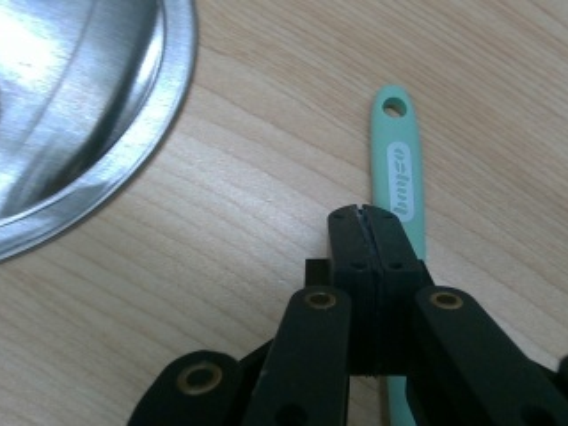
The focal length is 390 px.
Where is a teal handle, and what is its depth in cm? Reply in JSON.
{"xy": [396, 141], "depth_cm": 11.8}
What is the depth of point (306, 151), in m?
0.12
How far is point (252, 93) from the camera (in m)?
0.12
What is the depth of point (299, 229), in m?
0.11
